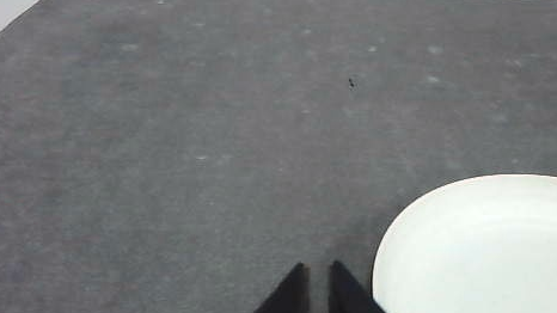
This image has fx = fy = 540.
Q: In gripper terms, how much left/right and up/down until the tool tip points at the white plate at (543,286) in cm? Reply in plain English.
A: 11.7 centimeters to the right and 9.8 centimeters down.
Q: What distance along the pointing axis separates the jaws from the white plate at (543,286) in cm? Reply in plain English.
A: 14.0 centimeters in the pointing direction.
